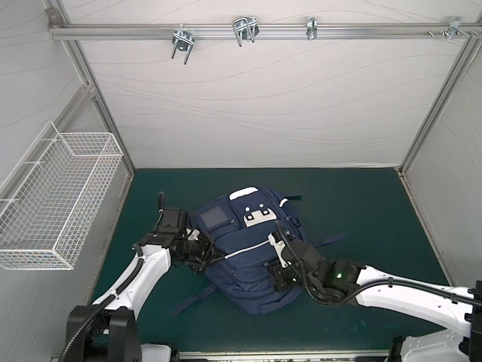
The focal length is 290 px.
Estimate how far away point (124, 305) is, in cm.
44.7
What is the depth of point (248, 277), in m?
0.798
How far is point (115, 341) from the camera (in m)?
0.416
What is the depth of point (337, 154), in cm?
121.3
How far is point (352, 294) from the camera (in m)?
0.538
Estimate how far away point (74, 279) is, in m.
0.882
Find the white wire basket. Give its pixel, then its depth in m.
(67, 175), 0.776 m
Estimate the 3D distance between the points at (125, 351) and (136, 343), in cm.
3.1
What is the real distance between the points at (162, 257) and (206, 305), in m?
0.356
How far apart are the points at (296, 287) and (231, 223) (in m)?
0.372
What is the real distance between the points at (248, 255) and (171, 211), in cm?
26.5
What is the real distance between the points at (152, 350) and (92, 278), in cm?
54.1
